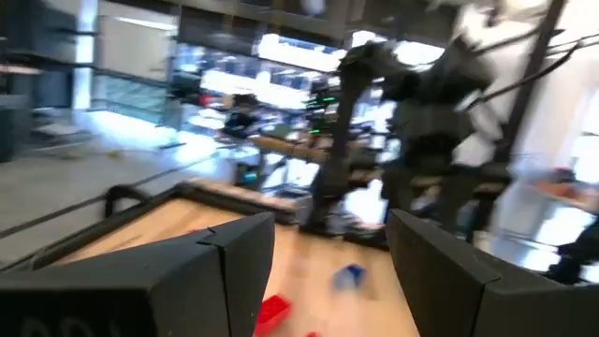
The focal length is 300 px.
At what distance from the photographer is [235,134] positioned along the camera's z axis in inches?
154.33

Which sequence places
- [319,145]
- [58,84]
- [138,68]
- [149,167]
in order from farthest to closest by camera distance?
[138,68] > [58,84] > [149,167] > [319,145]

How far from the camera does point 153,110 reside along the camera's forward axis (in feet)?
13.886

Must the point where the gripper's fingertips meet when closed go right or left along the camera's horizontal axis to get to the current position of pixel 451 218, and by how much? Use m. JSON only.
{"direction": "right", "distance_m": 0.149}

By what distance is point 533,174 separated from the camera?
3545 millimetres

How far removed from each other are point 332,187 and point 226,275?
2.137 ft

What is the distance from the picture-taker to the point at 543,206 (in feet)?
11.398

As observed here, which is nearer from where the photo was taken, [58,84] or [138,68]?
[58,84]

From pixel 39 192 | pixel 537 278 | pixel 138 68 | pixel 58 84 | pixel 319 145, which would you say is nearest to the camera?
pixel 537 278

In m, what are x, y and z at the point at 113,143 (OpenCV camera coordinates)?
(-2.417, -0.355, 3.848)

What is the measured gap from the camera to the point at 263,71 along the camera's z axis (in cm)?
402.3

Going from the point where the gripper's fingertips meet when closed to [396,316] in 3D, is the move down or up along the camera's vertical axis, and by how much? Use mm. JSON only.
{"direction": "down", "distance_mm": 220}

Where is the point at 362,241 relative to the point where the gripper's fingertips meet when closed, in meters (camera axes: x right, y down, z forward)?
(0.136, 0.150, 0.627)

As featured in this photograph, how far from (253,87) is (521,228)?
3.758 metres

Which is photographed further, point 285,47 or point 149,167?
point 285,47

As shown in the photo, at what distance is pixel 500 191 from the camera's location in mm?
349

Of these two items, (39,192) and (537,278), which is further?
(39,192)

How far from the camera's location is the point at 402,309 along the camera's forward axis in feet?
1.704

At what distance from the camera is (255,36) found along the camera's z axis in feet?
13.067

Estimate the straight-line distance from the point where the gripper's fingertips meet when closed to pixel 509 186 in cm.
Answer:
32.7

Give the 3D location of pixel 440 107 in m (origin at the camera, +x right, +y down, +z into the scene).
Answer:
(0.166, -0.077, 0.363)

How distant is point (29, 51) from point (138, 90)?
1151mm

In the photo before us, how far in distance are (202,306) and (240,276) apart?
0.018m

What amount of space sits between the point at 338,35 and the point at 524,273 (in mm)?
4285

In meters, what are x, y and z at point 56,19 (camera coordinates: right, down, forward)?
(-2.972, -1.839, 3.625)

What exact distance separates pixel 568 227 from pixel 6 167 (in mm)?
5669

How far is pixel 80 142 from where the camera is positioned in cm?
364.0
